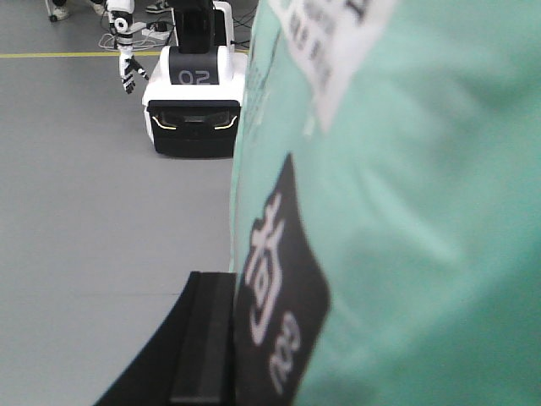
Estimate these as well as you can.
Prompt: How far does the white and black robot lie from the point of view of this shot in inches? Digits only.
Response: 69.6

